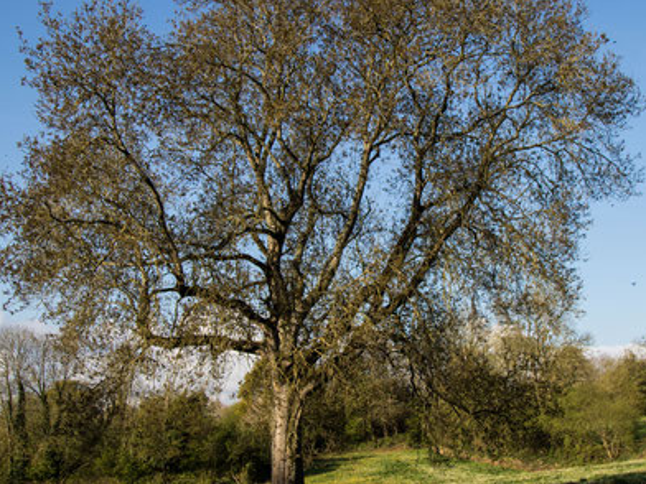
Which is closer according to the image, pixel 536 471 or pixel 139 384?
pixel 139 384

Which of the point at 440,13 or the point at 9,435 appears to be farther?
the point at 9,435

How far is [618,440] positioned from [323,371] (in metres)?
35.0

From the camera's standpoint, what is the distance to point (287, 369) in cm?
1561

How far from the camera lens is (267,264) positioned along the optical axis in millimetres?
15902

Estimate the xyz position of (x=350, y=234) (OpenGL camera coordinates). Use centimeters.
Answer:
(71, 20, -1650)

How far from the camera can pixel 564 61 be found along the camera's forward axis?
15194 millimetres

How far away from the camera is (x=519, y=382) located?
16.1m

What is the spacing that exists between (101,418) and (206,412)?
10.1 ft

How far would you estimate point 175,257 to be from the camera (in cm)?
1417

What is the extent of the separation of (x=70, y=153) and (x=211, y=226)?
343 cm

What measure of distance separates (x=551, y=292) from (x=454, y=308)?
2.44 meters

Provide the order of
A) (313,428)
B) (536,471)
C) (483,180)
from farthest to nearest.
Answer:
1. (536,471)
2. (313,428)
3. (483,180)

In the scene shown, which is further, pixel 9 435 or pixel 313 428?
pixel 9 435

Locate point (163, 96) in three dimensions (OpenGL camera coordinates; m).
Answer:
(-3.71, 3.42, -15.21)

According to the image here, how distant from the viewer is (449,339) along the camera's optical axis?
15.0 m

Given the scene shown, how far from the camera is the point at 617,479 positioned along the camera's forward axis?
2431 cm

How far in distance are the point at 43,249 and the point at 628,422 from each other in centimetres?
3907

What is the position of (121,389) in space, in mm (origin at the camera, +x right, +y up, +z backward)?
(-4487, -3280, -14796)

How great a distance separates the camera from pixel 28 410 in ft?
151

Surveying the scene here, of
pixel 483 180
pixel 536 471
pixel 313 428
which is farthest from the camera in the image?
pixel 536 471

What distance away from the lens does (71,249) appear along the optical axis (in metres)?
14.1

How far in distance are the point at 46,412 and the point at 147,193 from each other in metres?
35.0
